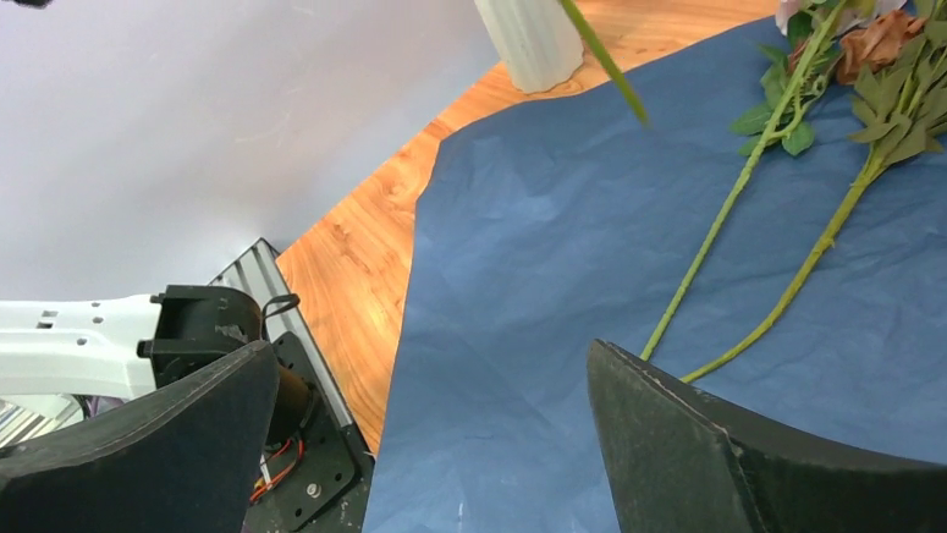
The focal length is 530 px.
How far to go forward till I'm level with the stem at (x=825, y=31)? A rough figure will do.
30 centimeters

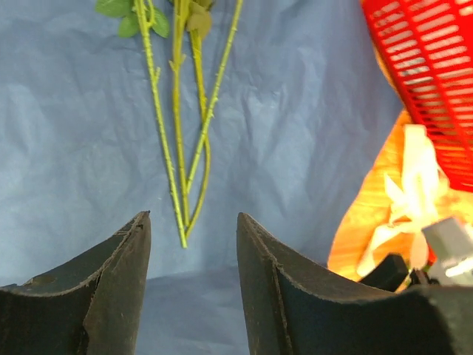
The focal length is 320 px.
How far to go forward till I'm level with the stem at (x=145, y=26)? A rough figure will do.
22 centimeters

